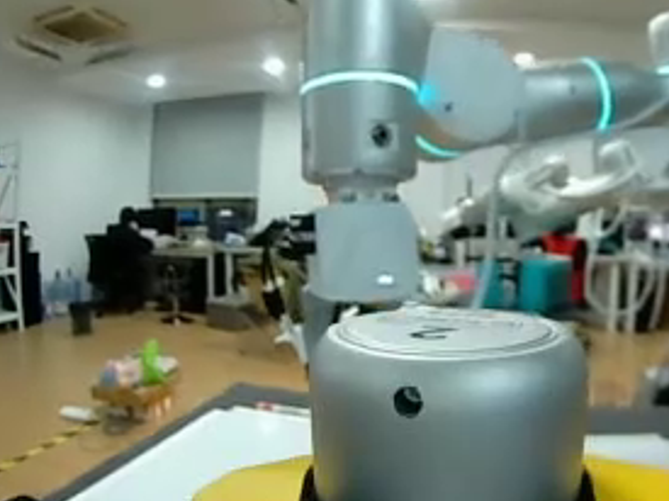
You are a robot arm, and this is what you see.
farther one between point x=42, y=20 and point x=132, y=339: Point x=132, y=339
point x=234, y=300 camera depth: 4.73 m
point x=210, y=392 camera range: 2.99 m
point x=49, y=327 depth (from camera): 4.45 m
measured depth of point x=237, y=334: 4.58 m
